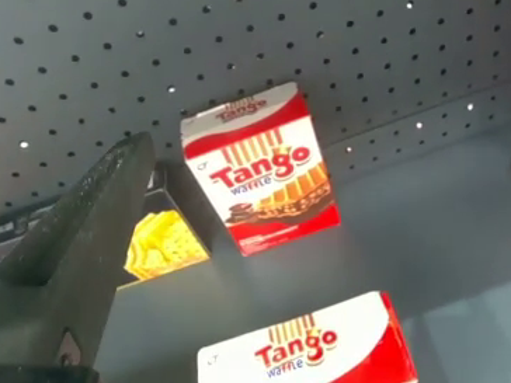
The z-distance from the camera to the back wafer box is 36.7 centimeters.
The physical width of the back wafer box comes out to 9.7 centimeters.
